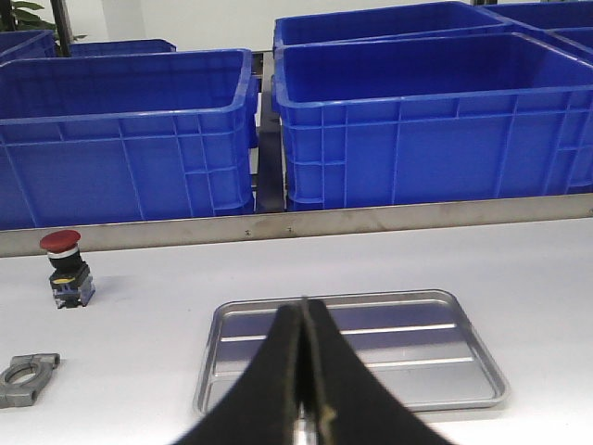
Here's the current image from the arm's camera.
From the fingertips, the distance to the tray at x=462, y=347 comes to thirty-three centimetres.
